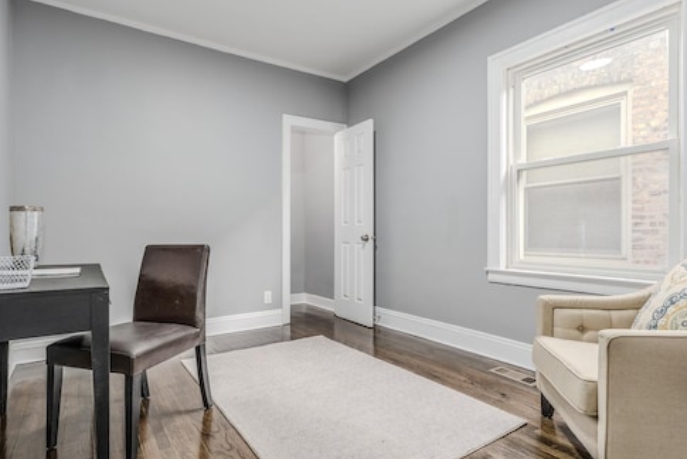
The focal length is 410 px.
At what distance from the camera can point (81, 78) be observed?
10.1 ft

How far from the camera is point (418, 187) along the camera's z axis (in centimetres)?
375

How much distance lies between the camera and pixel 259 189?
3.97 m

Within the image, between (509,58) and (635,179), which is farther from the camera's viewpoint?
(509,58)

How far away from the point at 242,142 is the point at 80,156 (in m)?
1.38

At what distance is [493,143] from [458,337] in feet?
5.03

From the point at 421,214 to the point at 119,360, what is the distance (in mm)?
2733

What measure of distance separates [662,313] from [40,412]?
294cm

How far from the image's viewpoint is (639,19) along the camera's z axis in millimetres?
2434

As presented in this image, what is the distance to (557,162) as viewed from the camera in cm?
287

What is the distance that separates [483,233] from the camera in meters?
3.20

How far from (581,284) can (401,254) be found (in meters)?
1.60

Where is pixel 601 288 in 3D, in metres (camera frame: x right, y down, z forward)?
(1.51, 0.35, 2.52)

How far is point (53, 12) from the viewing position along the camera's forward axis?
297cm

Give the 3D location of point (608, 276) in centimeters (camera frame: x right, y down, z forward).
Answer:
(158, 28, 256)

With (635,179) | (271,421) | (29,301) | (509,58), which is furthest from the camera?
(509,58)

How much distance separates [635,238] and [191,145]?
334 cm

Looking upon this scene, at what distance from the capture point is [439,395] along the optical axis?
2393 millimetres

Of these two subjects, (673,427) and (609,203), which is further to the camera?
(609,203)

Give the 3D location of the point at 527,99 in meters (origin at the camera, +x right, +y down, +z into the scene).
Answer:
(1.33, -0.94, 3.08)

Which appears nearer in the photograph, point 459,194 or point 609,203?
point 609,203

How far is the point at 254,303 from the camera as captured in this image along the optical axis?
3.94 meters

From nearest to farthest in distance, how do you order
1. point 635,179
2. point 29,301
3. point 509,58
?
point 29,301
point 635,179
point 509,58
